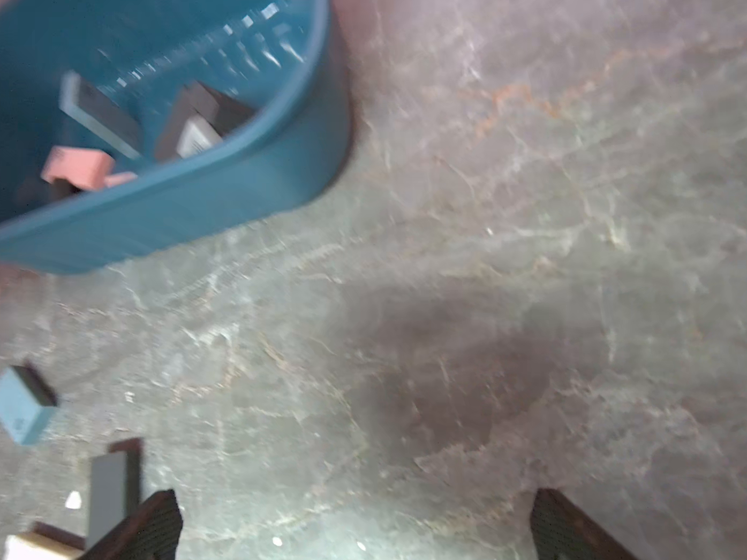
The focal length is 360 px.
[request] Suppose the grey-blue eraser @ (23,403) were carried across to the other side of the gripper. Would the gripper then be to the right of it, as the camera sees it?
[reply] no
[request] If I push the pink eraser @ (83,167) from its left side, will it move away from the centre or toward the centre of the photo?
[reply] toward the centre
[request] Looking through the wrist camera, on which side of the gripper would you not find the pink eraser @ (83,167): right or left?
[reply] right
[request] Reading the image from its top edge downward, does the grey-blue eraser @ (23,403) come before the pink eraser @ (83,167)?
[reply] no
